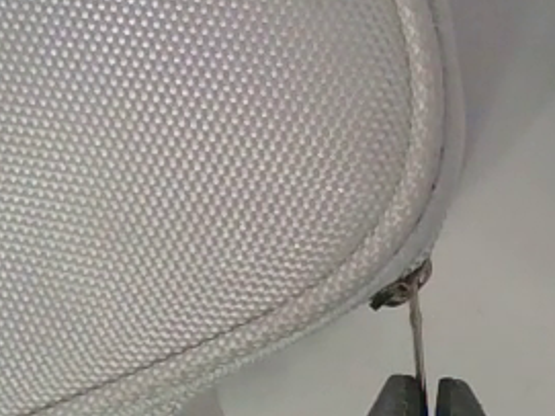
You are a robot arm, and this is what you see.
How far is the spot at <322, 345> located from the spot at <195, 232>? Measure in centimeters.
9.6 centimeters
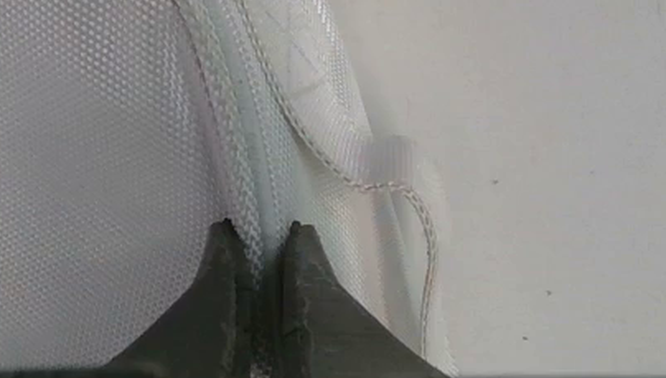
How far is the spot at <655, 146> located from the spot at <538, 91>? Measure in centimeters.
3.4 centimeters
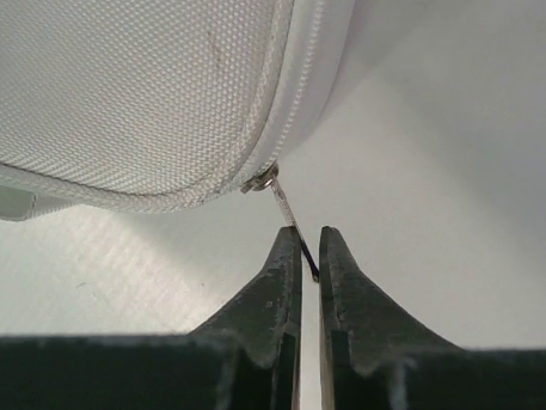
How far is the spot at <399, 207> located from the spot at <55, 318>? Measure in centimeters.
17.4 centimeters
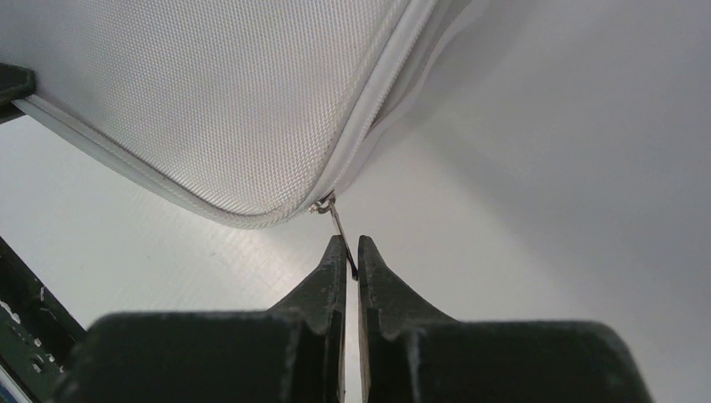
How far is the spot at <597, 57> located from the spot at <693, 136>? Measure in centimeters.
6.6 centimeters
